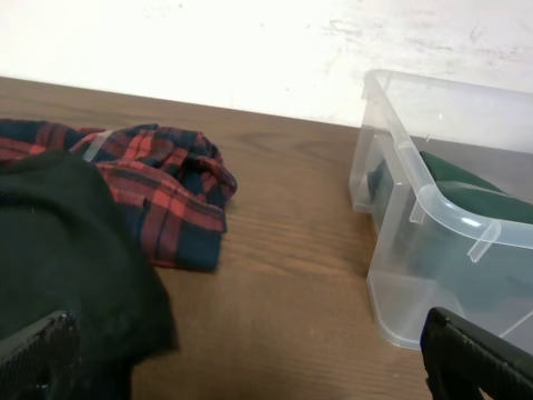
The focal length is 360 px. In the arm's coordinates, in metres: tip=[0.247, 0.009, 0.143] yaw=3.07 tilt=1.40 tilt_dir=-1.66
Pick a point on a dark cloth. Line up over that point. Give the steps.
Dark cloth: pixel (158, 162)
Spot straight below the gripper: below the picture
Offset right in the picture ~ -0.068 m
Offset up in the picture ~ 0.233 m
Picture right, in the arm's axes = (cos(yaw), sin(yaw)) = (cos(3.07), sin(3.07)) = (-0.997, 0.072)
Picture up, in the arm's axes = (-sin(yaw), cos(yaw)) = (-0.072, -0.997)
Move = offset right * picture right + offset up * picture up = -0.068 * (-0.997, 0.072) + 0.233 * (-0.072, -0.997) = (0.051, -0.237) m
New position = tip + move = (0.247, 0.009) + (0.051, -0.237) = (0.298, -0.228) m
Distance to move = sqrt(0.051**2 + (-0.237)**2) = 0.242 m
Lined up already (within 0.02 m)? 0.242 >= 0.02, so no
